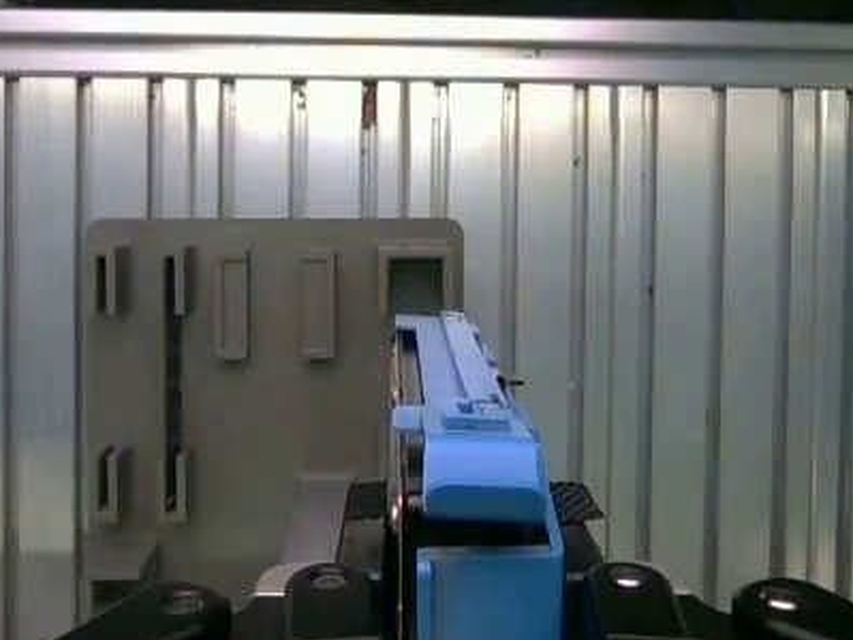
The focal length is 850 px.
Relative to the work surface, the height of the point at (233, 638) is 37.3 cm.
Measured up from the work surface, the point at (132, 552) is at 2.1 cm.
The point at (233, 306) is 1.5 cm above the work surface.
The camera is 47.8 cm above the work surface.
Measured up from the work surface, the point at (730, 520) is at 0.0 cm.
